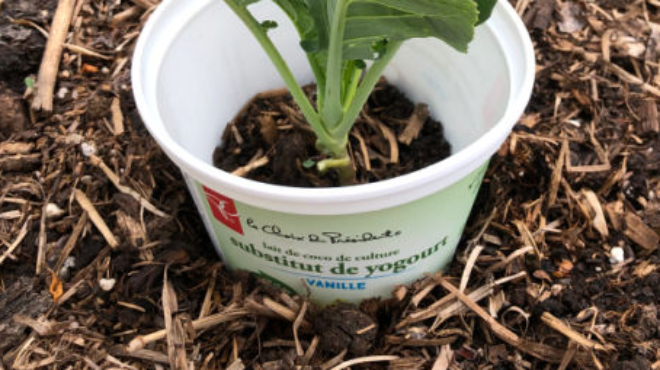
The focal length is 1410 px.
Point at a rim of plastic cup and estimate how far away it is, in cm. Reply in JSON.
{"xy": [323, 196], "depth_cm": 40.2}
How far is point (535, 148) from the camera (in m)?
0.521
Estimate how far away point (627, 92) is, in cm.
54.4
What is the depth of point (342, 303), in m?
0.463
